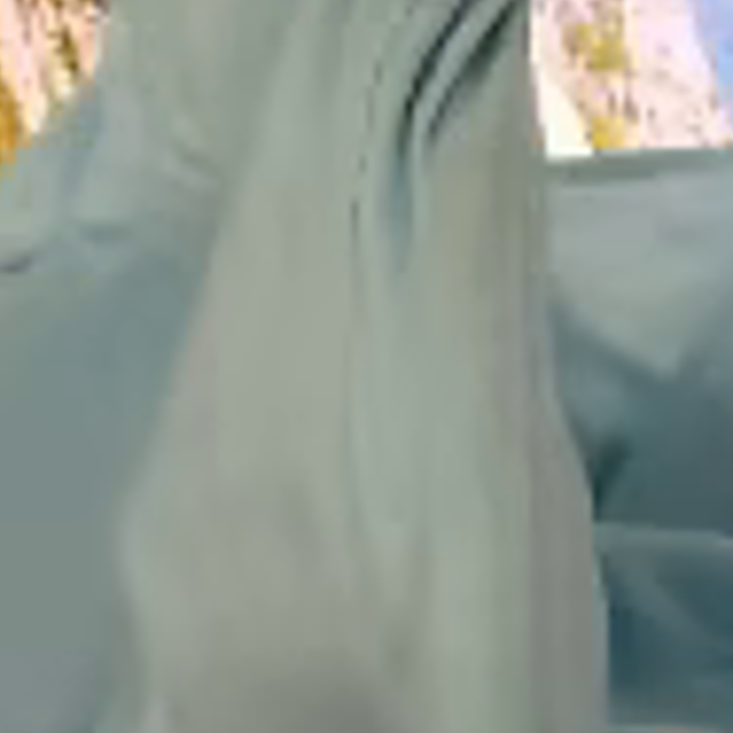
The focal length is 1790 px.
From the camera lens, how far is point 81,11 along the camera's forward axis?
24.53 inches

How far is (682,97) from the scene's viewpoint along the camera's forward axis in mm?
597

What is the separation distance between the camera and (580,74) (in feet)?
1.960

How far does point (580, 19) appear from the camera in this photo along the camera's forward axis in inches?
23.85
